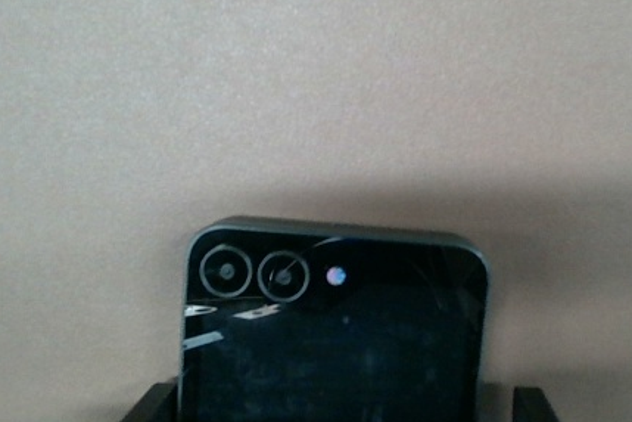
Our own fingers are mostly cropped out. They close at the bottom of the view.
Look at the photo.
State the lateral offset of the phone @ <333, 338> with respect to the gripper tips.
0.3 cm to the left
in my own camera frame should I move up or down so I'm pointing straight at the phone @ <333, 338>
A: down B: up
B
